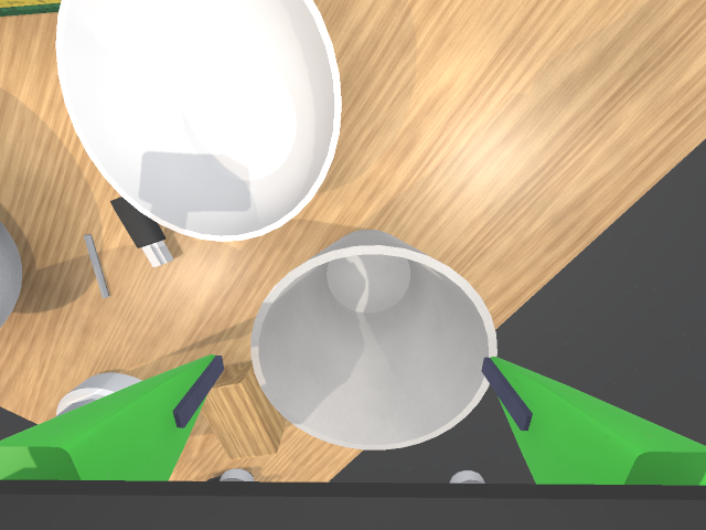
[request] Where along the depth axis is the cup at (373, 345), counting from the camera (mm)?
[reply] 164 millimeters.
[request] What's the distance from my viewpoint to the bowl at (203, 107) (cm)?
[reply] 15.3 centimeters.
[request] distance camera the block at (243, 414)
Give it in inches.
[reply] 7.9 inches.
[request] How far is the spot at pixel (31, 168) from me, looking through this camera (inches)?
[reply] 6.8 inches.
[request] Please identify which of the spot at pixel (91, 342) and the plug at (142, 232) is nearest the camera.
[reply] The plug at (142, 232).
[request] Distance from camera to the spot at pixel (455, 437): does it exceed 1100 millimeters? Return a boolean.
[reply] True
